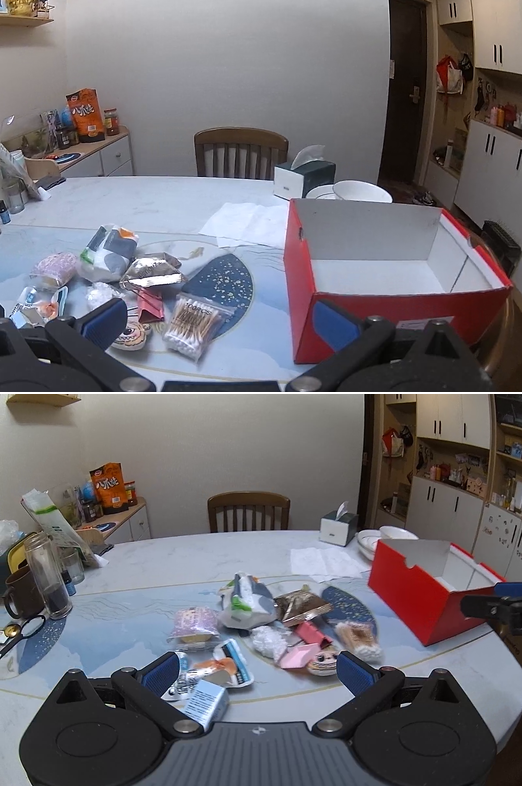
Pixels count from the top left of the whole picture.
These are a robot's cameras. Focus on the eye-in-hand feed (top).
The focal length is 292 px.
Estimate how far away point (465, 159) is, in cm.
177.3
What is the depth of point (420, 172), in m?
2.57
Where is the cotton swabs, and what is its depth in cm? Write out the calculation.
Position in the image: (194, 324)
Endpoints: (170, 317), (214, 334)
Size in the image = sqrt((214 - 170)^2 + (334 - 317)^2) = 47 px
Actual size ≈ 5.6 cm
Distance = focal length * actual size / size in the image = 292 * 5.6 / 47 = 34.8 cm
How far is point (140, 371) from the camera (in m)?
0.29
